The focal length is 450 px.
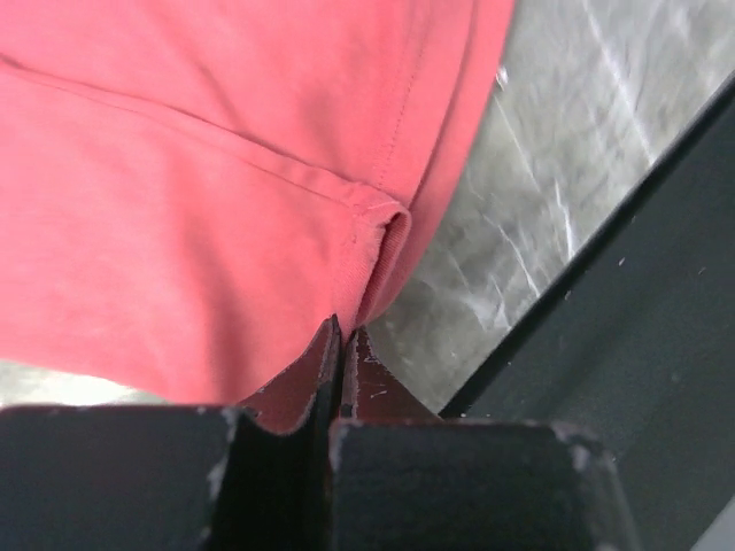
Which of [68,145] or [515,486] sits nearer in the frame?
[515,486]

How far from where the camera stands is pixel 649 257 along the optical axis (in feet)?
0.614

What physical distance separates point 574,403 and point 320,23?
0.183 meters

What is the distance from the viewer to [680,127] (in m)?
0.188

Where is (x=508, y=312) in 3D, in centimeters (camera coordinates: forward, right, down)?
(18.5, 5.9, 1.4)

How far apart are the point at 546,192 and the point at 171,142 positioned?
5.81 inches

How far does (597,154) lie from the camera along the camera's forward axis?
18.5 centimetres

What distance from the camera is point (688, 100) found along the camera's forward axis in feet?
0.616

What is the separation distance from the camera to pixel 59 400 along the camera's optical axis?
0.563ft

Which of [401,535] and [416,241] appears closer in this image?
[401,535]

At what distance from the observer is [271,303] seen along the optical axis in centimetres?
17.2

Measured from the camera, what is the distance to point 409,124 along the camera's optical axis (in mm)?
171

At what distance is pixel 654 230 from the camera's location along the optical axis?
18.7 cm

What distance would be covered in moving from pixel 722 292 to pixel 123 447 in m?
0.231

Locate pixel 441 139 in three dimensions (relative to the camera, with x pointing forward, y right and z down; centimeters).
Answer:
(17.4, 2.9, -5.4)

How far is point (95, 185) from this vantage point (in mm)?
163

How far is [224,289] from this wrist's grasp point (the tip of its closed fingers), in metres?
0.053

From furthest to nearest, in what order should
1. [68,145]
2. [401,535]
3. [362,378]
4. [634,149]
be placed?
[634,149], [68,145], [362,378], [401,535]

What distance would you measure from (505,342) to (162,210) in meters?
0.143

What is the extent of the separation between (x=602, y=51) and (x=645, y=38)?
0.78 inches

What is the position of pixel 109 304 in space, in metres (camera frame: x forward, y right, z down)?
(0.166, -0.095, 0.010)

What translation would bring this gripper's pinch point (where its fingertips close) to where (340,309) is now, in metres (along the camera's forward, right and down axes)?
(0.000, -0.003, -0.007)

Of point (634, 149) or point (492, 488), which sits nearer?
point (492, 488)

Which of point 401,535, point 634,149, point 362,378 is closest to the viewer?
point 401,535

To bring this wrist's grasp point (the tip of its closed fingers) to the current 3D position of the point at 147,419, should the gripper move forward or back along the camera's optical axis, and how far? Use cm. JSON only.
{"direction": "back", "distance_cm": 11.6}

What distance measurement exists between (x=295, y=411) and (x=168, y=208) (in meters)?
0.118

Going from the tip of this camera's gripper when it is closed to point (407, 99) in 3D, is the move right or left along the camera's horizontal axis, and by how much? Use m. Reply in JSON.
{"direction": "right", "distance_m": 0.022}
